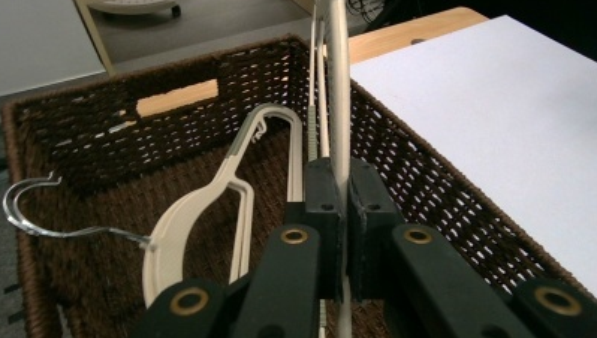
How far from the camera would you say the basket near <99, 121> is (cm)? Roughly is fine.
Around 29 centimetres
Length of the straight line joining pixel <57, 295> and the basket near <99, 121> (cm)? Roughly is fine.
Around 16 centimetres
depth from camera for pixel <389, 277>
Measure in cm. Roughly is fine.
Around 8 centimetres
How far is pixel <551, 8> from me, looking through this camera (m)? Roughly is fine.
Around 0.97 metres
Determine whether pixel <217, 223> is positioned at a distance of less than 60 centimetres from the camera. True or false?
True
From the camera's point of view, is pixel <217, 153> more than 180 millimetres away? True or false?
True
